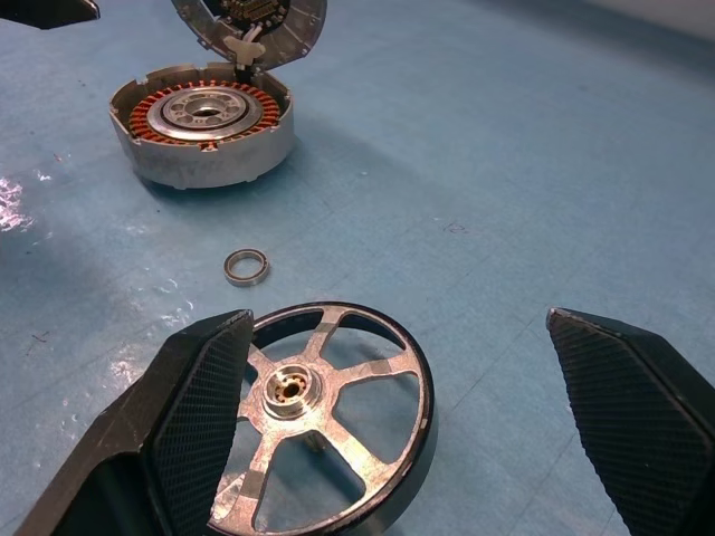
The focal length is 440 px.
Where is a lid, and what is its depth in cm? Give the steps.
Position in the image: (276, 32)
Edges: (197, 35), (318, 35)
Size in the image = 318 - 197 = 121 px
Physical size ≈ 6.9 cm
Distance = focal length · physical size / size in the image = 440 · 6.9 / 121 = 25.1 cm
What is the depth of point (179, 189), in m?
0.248
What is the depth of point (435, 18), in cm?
45.1
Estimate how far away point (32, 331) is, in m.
0.184
